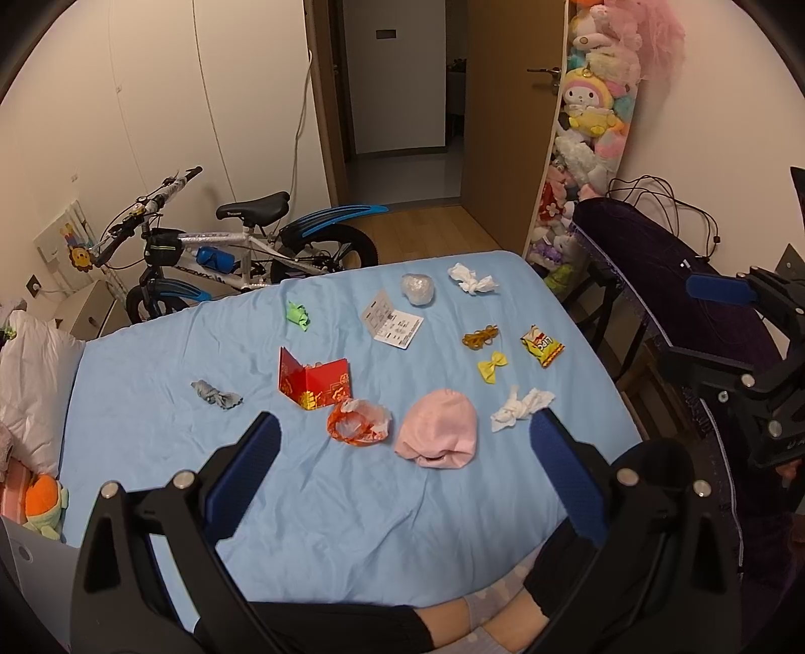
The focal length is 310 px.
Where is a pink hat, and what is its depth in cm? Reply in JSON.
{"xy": [440, 427], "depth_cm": 42.4}
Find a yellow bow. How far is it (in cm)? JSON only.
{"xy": [487, 366], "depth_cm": 54.6}
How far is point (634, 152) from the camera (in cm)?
67.9
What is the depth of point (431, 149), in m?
2.71
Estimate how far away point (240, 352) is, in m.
0.59
